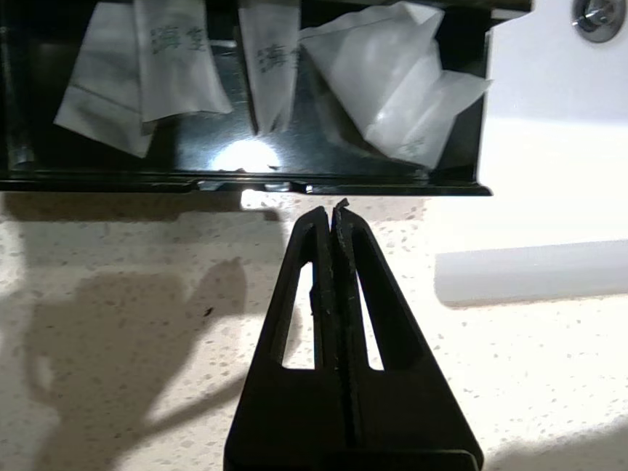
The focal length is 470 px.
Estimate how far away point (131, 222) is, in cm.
22.9
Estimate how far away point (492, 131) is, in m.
0.403
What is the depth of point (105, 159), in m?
0.210
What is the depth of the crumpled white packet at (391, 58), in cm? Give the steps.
Physical size ≈ 6.7 cm
Edges: (360, 11), (446, 140)
Size in pixels = √((446 − 360)² + (140 − 11)²) = 155 px
Depth = focal length × physical size ÷ size in pixels = 470 × 6.7 ÷ 155 = 20.3 cm
